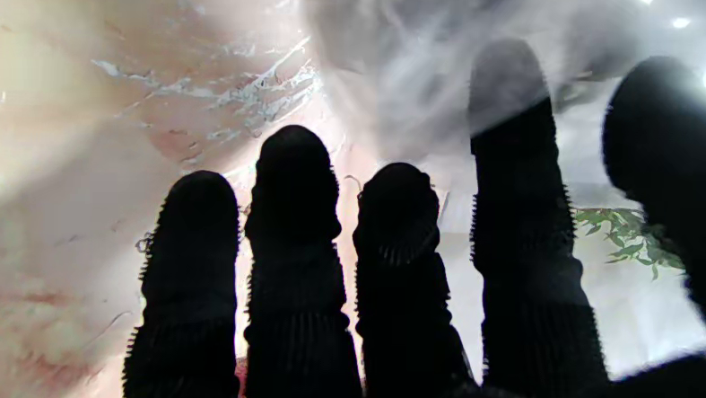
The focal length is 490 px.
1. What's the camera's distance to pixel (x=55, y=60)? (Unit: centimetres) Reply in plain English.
Depth: 16.4 centimeters.
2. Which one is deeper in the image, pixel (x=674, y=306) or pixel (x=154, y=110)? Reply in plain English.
Pixel (x=674, y=306) is further away.
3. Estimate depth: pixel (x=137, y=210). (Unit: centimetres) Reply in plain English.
Its depth is about 20.6 centimeters.
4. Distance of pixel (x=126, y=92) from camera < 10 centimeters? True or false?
false
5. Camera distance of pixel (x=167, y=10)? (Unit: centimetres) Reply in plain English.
Depth: 21.0 centimeters.
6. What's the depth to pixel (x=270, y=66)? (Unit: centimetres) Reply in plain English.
It's about 29.7 centimeters away.
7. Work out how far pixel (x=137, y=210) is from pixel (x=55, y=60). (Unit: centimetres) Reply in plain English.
About 6.6 centimeters apart.
